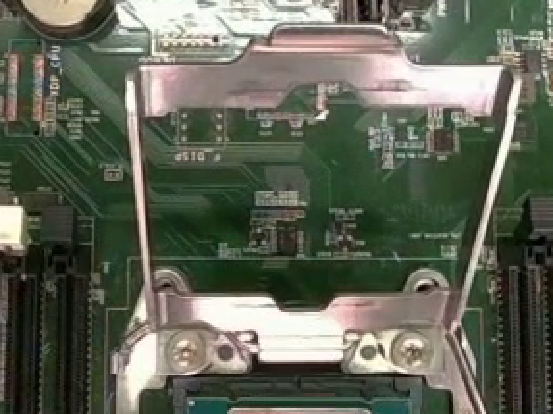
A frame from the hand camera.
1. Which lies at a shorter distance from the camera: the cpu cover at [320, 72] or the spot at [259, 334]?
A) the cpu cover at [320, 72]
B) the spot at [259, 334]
A
